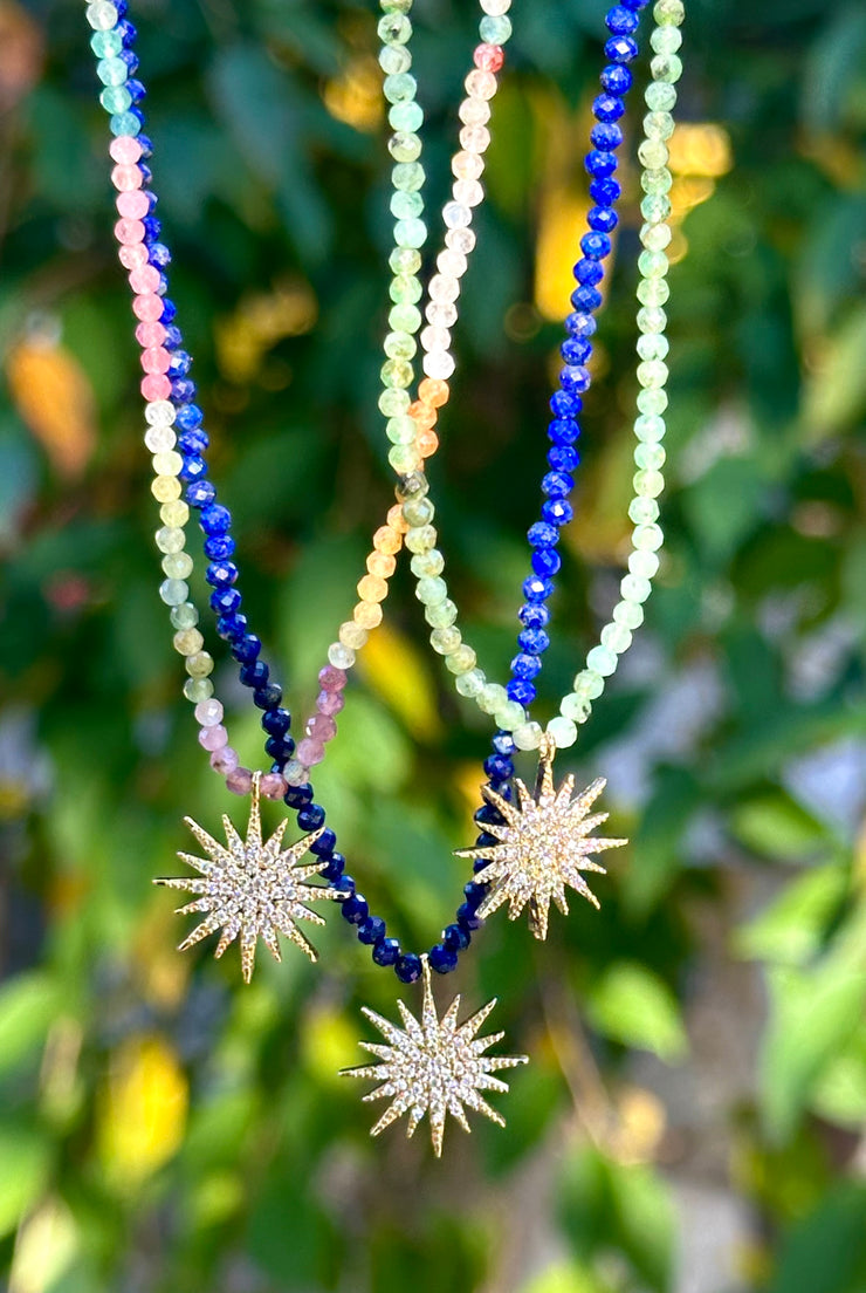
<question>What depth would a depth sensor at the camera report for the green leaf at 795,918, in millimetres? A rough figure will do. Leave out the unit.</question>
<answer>778</answer>
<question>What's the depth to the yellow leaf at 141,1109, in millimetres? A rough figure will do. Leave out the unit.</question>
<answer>885</answer>
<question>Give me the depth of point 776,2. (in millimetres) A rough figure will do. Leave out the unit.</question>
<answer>837</answer>
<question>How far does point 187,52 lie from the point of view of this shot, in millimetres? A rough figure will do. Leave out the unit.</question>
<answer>787</answer>
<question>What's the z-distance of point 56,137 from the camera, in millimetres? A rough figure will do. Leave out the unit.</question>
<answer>773</answer>
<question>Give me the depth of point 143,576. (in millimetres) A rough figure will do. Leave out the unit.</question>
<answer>795</answer>
